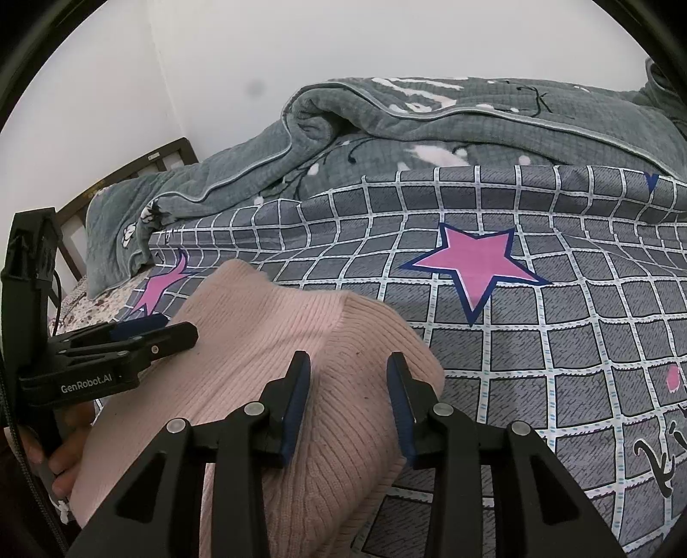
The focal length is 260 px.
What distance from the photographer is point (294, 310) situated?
176 millimetres

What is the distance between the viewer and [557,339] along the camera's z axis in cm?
13.3

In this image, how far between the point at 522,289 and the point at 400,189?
6.56 inches

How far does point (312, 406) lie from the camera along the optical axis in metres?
0.103

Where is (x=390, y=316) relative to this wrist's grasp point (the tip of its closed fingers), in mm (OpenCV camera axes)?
(22, -23, 17)

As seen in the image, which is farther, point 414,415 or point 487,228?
point 487,228

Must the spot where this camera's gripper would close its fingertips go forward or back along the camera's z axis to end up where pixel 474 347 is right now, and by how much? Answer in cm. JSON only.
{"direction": "forward", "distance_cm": 2.8}

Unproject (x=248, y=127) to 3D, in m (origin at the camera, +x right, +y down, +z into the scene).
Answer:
(-0.354, -0.586, 0.757)

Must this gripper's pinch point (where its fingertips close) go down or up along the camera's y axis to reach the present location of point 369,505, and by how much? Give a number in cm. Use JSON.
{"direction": "down", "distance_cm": 5.1}

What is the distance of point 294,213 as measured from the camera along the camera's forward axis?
32.8 centimetres

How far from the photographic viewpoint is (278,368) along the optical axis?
5.31 inches

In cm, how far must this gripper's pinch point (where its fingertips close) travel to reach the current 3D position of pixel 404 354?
2.7

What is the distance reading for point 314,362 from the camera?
12.7cm

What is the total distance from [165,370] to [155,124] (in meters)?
1.197

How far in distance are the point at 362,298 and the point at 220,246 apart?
320mm

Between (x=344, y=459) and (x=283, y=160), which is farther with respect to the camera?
(x=283, y=160)

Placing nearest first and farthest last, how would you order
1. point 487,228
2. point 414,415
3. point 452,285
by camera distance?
1. point 414,415
2. point 452,285
3. point 487,228

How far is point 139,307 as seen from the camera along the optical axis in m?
0.349

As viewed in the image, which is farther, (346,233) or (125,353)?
(346,233)

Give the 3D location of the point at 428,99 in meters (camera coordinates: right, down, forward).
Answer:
(0.125, -0.303, 0.322)

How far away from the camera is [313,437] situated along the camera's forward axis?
91 millimetres

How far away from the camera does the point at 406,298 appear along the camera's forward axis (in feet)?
0.674

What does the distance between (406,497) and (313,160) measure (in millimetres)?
382

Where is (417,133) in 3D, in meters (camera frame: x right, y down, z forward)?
(0.083, -0.193, 0.272)

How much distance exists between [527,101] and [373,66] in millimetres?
470

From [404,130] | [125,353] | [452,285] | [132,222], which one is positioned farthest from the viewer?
[132,222]

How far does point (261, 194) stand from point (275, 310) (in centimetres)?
27.4
